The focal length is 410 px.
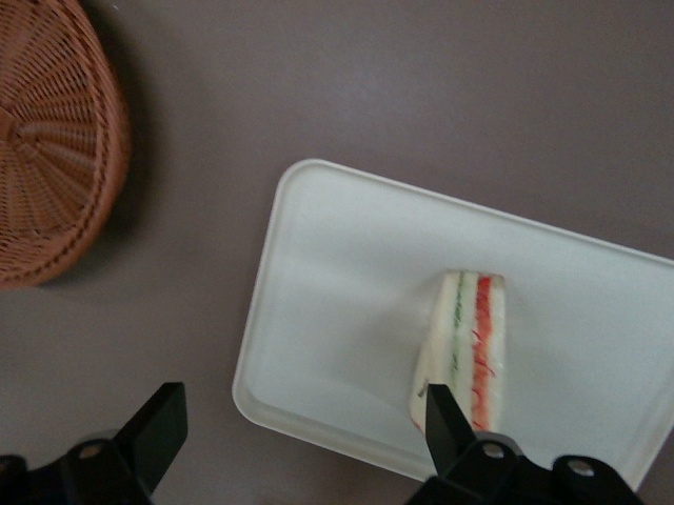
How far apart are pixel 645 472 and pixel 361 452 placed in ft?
0.823

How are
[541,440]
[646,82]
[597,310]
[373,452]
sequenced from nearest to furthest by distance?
[646,82], [597,310], [541,440], [373,452]

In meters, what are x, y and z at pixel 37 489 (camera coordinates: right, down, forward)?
(-0.072, 0.055, 0.097)

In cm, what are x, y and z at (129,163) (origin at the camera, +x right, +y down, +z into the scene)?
(-18.1, -8.1, 34.8)

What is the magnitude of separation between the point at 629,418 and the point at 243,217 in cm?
38.2

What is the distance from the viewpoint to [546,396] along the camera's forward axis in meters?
0.360

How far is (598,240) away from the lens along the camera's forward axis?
0.323m

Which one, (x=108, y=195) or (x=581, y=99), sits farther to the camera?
(x=108, y=195)

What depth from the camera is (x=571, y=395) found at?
1.168ft

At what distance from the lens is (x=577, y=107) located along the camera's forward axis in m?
0.308

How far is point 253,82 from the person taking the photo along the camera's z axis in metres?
0.344

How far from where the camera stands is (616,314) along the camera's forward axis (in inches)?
13.18

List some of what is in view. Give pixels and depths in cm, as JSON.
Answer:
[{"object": "basket", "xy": [52, 147], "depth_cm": 37.2}]

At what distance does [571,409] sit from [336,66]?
0.358 metres

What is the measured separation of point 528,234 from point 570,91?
11.2 cm

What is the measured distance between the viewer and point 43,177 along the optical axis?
38.1cm

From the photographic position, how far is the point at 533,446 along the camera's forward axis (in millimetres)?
373

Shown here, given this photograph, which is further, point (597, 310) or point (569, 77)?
point (597, 310)
